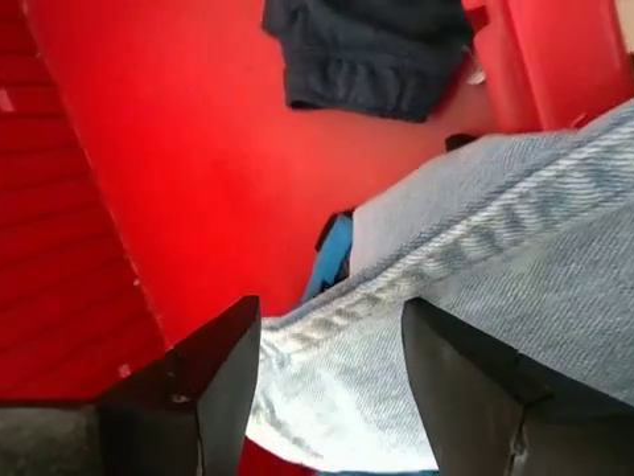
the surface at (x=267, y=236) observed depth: 38.3 cm
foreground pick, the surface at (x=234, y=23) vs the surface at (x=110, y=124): The surface at (x=234, y=23)
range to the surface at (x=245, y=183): 37.6 cm
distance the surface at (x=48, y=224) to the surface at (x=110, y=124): 11.7 cm
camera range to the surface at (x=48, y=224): 38.3 cm
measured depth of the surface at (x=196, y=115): 37.6 cm
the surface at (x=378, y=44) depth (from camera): 27.0 cm
